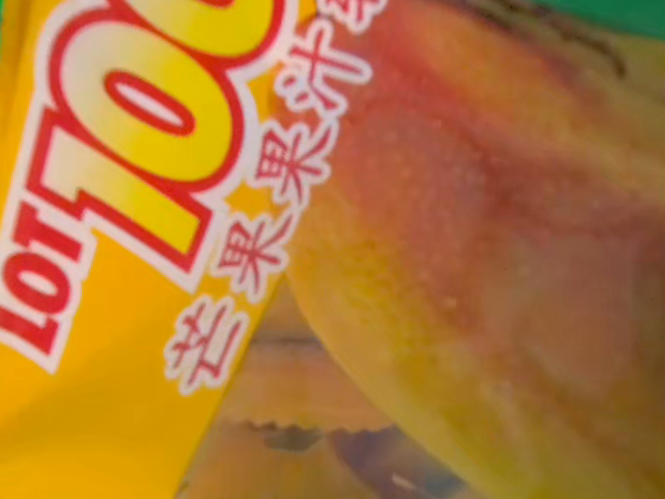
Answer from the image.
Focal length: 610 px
Q: Camera distance of the point at (347, 118)?
A: Close to 82 mm.
Q: Camera distance of the point at (55, 275)?
A: Close to 88 mm.
Q: Camera distance of the point at (85, 330)?
A: Close to 87 mm.
